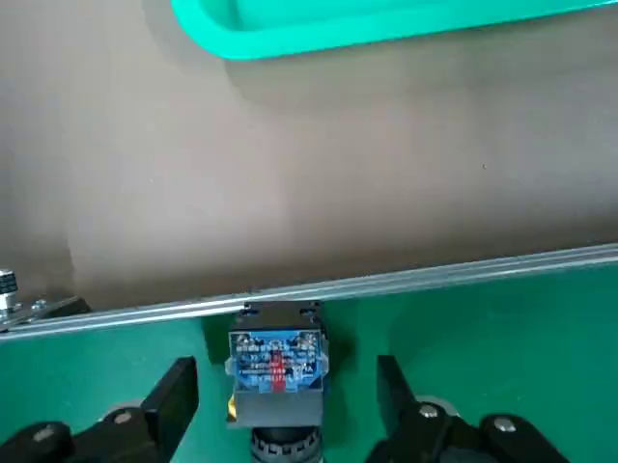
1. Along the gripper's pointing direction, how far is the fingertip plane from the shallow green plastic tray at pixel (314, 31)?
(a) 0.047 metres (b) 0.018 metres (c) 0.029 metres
a
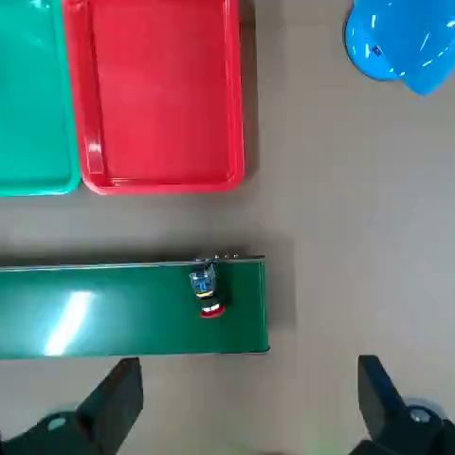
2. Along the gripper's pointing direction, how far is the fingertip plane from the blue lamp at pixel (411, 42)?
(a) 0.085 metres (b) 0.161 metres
b
